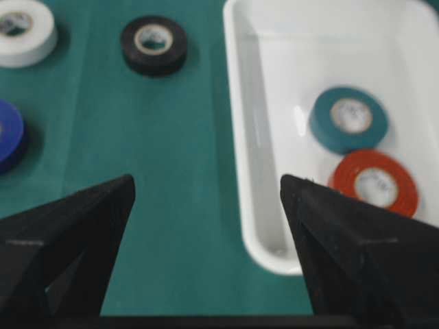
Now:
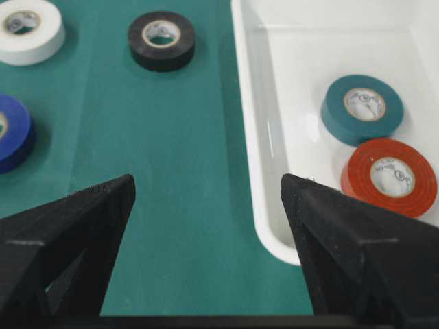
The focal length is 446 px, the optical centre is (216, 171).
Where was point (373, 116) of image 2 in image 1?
[360, 127]
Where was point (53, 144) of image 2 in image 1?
[45, 148]
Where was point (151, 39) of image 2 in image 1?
[144, 44]
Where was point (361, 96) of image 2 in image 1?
[349, 107]
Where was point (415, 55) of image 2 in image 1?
[401, 66]
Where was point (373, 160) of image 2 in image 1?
[358, 170]
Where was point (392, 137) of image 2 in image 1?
[377, 148]
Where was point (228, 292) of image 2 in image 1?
[216, 298]
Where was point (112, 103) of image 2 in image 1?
[105, 107]
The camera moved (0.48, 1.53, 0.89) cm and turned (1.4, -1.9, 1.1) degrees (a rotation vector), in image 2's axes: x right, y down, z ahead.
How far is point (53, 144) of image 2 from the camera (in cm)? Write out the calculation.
Same point in image 1: (45, 148)
Lens distortion: small
Corrected for the turn = (45, 148) rotated by (-1.4, 1.9, -1.1) degrees = (62, 162)
Disparity in y = 162 − 144 = 18 px
Pixels from centre = 162 − 171 = -9 px
Depth = (focal length × move down − pixels from centre × move ahead) ÷ disparity = (446 × 1.53 − (-9) × 0.89) ÷ 18 = (682.38 − (-8.01)) ÷ 18 = 690.39 ÷ 18 = 38.4 cm
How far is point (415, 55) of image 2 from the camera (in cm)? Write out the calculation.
Same point in image 1: (401, 66)
Lens distortion: small
Corrected for the turn = (401, 66) rotated by (-1.4, 1.9, -1.1) degrees = (416, 72)
Disparity in y = 72 − 55 = 17 px
Pixels from centre = 72 − 171 = -99 px
Depth = (focal length × move down − pixels from centre × move ahead) ÷ disparity = (446 × 1.53 − (-99) × 0.89) ÷ 17 = (682.38 − (-88.11)) ÷ 17 = 770.49 ÷ 17 = 45.3 cm
